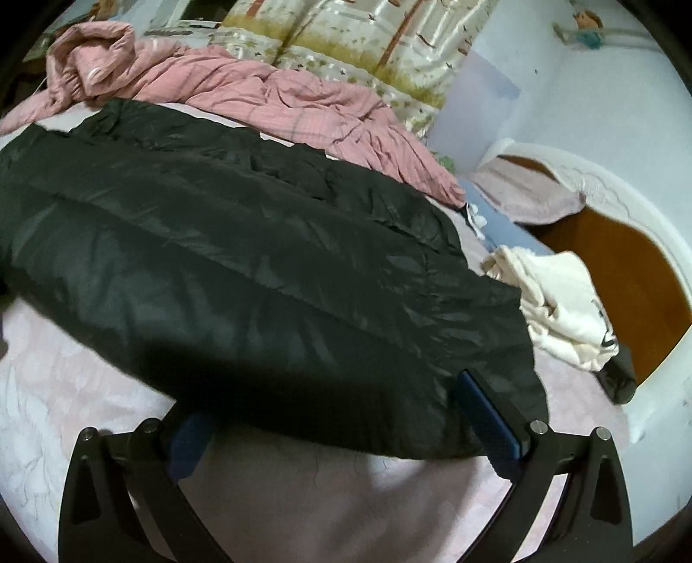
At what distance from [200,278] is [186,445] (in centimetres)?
5.5

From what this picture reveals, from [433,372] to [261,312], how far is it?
8.1 cm

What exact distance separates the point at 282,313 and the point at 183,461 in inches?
2.40

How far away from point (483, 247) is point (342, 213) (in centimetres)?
52.8

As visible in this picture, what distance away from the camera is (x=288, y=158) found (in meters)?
0.254

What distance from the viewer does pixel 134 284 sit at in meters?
0.065

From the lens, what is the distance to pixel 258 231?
111 millimetres

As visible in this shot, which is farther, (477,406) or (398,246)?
(398,246)

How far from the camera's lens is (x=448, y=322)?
0.495 feet

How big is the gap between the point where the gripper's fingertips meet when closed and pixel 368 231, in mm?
87

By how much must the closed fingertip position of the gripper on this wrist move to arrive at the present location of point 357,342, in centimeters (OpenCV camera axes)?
(0.3, -1.7, -2.7)

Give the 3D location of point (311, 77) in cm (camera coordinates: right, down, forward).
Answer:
(-10.8, -66.9, 63.1)

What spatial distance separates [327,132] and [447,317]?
20.94 inches

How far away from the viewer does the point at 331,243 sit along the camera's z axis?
0.138m

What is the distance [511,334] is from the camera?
0.163 metres

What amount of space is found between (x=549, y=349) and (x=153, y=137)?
0.550 meters

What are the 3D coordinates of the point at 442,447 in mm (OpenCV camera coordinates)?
(44, 71, 101)

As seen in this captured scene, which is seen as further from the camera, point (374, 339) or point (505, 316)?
point (505, 316)

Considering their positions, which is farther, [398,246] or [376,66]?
[376,66]

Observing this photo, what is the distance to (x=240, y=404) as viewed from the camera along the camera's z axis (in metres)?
0.075

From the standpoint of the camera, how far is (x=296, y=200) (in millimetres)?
148

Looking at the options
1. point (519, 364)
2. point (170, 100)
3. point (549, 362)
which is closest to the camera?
point (519, 364)

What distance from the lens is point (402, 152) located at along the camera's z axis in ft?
1.980

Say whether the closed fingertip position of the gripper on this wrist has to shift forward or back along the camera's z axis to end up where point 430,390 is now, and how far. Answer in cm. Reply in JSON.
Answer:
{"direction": "back", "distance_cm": 2.1}

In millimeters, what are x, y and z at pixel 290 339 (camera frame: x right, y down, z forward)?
(-18, 16, 87)

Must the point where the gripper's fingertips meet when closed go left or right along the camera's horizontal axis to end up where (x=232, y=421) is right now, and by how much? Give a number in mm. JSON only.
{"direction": "left", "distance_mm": 47}

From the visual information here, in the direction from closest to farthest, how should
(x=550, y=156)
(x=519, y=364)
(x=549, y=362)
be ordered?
(x=519, y=364), (x=549, y=362), (x=550, y=156)
